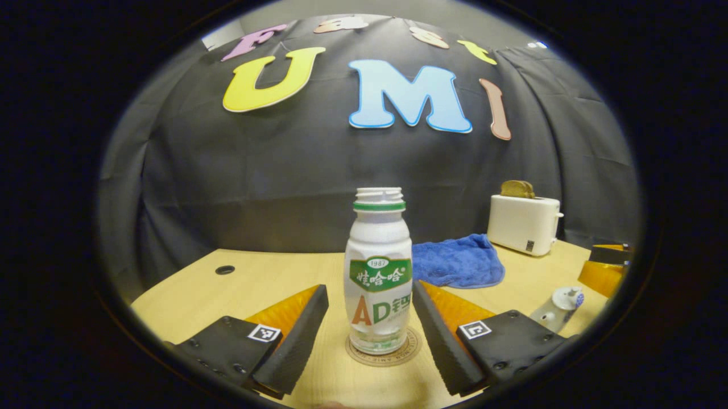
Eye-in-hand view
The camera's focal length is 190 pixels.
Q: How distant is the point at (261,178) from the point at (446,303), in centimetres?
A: About 42.8 cm, straight-line.
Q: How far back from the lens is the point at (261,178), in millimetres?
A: Maybe 368 mm.
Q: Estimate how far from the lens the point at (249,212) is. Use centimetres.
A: About 38.4 cm from the camera.
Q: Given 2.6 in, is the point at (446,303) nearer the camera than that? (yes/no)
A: no
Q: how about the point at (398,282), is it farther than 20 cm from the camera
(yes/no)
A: no
